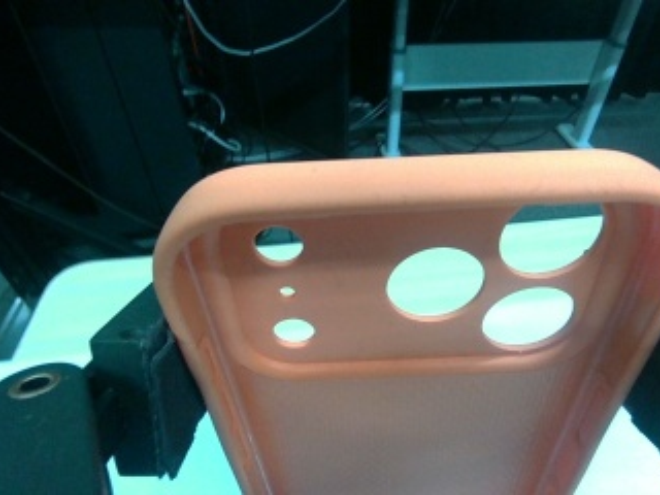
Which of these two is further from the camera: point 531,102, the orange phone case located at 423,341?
Point 531,102.
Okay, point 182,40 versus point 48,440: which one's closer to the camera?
Point 48,440.
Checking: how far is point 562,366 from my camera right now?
8.1 cm.
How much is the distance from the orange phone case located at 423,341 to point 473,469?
4.6 cm.
